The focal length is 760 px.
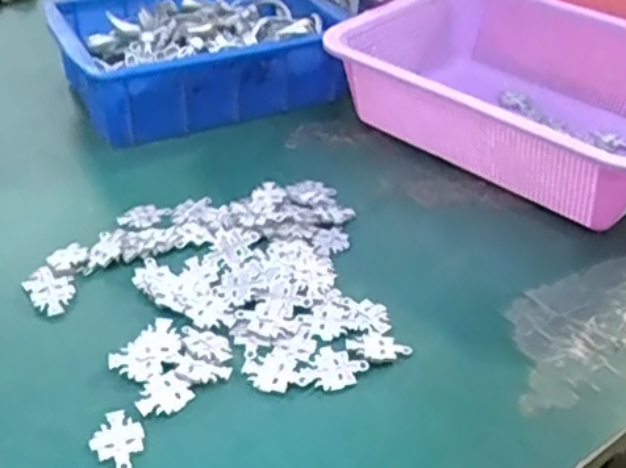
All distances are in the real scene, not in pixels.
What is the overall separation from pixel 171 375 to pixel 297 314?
0.086 metres

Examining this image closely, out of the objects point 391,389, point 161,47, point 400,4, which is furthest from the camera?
point 400,4

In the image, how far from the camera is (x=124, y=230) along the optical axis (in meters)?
0.526

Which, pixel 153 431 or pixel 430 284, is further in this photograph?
pixel 430 284

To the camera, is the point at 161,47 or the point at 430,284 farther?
the point at 161,47

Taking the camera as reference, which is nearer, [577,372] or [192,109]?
[577,372]

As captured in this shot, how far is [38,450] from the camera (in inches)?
15.29

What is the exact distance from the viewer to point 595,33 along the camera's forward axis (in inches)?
27.30

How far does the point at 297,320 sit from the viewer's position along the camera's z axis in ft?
1.529

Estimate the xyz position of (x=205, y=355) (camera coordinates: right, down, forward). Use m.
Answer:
(-0.061, 0.069, 0.437)

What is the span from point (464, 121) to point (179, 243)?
22.3 centimetres

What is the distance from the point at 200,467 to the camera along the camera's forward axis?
38.5cm

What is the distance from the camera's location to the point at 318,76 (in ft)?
2.175

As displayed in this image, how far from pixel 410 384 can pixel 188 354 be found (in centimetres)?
12.7

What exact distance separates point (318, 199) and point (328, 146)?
8.1 centimetres

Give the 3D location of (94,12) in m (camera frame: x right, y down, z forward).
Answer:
(-0.199, -0.202, 0.698)

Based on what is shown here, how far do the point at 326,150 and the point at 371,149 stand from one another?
3.9cm

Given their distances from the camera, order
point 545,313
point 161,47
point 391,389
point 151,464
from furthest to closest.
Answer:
1. point 161,47
2. point 545,313
3. point 391,389
4. point 151,464

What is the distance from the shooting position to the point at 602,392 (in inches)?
17.03

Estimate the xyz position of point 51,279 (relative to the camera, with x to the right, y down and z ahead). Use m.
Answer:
(-0.165, 0.029, 0.488)

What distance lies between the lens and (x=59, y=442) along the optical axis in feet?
1.287

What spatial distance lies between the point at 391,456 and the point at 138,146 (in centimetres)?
35.5

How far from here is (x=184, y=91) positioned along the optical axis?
2.040ft
